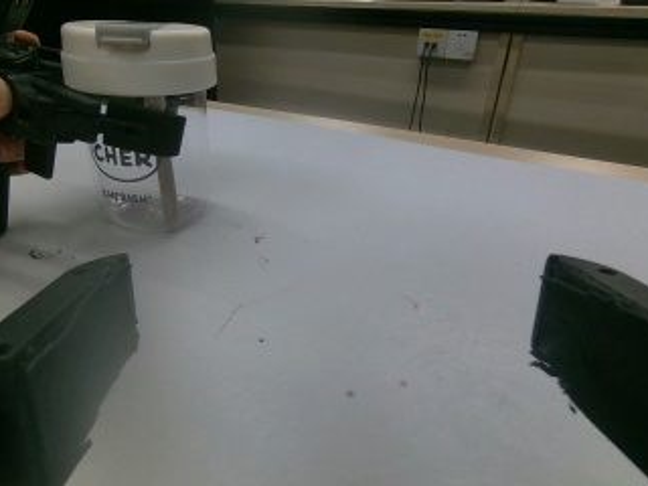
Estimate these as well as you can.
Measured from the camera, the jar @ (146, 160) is 23.6 cm away.
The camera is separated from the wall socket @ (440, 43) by 135.5 cm.
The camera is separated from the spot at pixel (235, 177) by 34.8 cm.
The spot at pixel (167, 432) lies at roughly 15.3 cm from the camera.
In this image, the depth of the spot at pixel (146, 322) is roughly 20.1 cm.
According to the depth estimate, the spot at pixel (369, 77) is 148.4 cm from the camera.
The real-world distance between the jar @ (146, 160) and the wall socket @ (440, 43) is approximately 132.9 cm.
